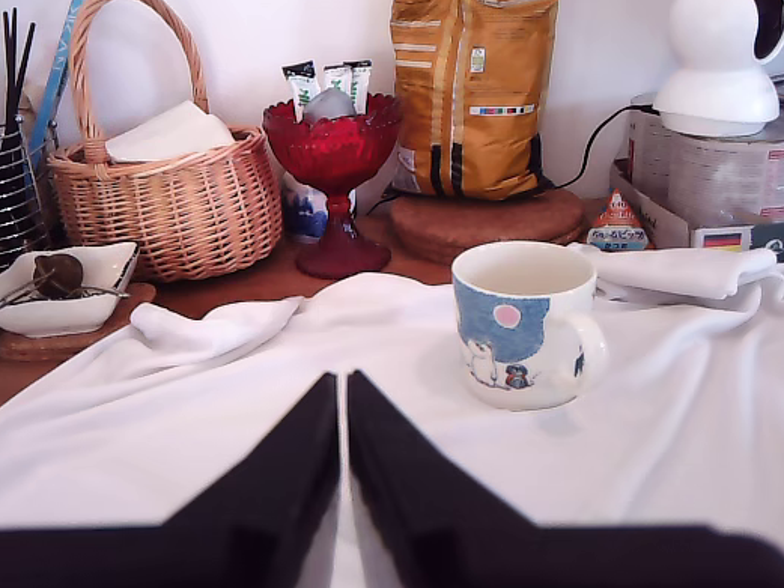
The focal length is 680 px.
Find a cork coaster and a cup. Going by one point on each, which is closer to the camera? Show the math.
Cork coaster: pixel (437, 229), depth ≈ 62.3 cm
Cup: pixel (530, 340), depth ≈ 37.5 cm
Depths: 37.5 < 62.3
Closer: cup
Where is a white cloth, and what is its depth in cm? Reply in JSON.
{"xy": [677, 439], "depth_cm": 35.3}
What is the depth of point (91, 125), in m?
0.59
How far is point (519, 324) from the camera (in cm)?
37.2
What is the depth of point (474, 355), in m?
0.40
